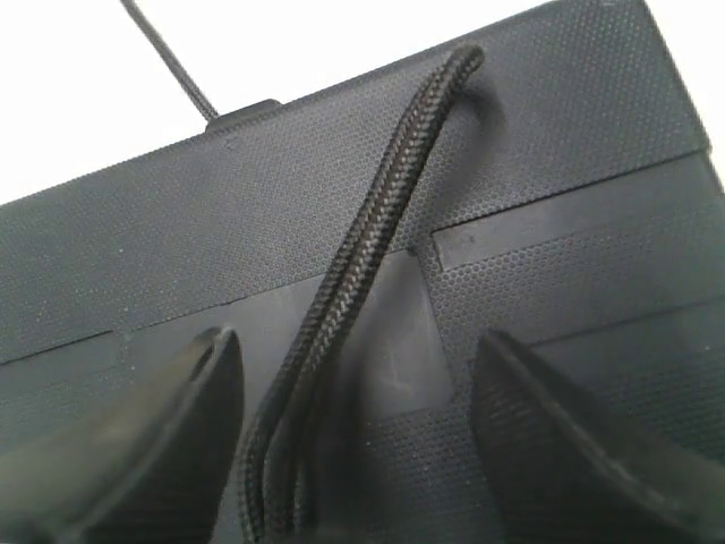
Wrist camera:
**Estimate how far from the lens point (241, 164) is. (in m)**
0.179 m

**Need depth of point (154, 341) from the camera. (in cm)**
17.4 cm

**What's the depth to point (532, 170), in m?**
0.154 m

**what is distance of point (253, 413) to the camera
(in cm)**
15.8 cm

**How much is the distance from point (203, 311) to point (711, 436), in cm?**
13.8 cm

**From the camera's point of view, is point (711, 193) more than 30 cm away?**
No

